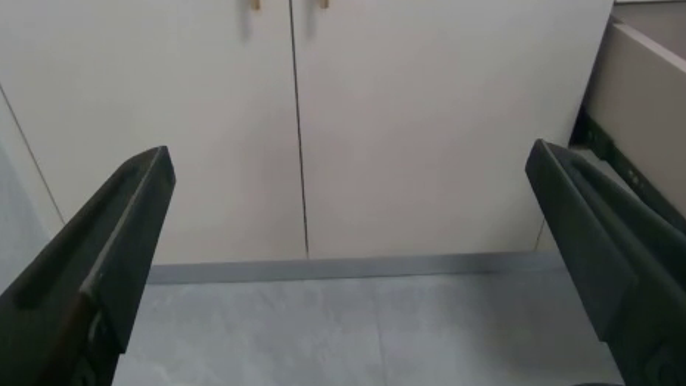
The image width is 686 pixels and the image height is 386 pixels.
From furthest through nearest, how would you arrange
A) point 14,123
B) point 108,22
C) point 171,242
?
point 171,242
point 14,123
point 108,22

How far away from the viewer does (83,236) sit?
0.090 m

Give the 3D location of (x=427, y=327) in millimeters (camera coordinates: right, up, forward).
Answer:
(149, -240, 882)

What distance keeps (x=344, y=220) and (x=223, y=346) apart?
309 millimetres

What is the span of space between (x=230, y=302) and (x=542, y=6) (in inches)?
27.11

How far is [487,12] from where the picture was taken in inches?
23.27

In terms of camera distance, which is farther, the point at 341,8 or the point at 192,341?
the point at 192,341

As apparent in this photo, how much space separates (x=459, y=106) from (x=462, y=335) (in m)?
0.424

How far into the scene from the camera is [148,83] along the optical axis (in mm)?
615

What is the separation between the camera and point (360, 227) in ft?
2.643

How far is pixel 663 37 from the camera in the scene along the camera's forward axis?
27.34 inches

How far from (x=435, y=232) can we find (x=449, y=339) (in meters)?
0.200

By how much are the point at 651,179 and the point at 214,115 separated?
0.547m

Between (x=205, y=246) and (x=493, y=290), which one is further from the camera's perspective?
(x=493, y=290)

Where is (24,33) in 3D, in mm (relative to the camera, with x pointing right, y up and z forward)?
(-385, 194, 562)

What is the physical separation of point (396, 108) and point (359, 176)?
12.4cm

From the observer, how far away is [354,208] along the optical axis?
0.778 meters

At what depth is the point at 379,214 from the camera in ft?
2.595

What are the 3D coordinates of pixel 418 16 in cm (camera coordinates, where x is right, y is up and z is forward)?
(9.0, 21.3, 58.8)

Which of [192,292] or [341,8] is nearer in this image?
[341,8]

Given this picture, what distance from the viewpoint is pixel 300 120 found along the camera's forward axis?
668 mm

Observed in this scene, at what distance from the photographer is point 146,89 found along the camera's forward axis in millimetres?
621

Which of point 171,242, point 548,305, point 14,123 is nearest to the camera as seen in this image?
point 14,123
